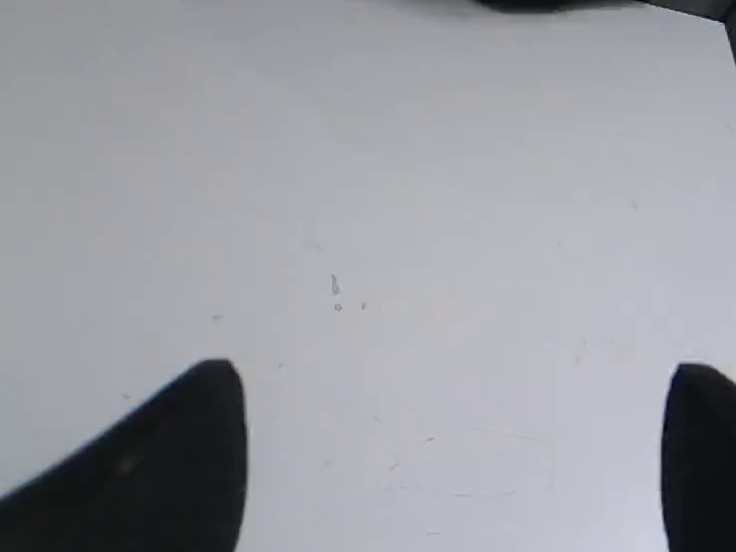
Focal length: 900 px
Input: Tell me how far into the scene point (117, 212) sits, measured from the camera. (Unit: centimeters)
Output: 43 cm
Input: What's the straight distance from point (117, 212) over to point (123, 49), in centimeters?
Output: 12 cm
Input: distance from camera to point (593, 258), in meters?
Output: 0.47 m
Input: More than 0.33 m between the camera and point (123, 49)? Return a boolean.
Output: true
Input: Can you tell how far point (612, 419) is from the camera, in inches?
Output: 16 in
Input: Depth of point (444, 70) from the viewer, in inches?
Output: 22 in
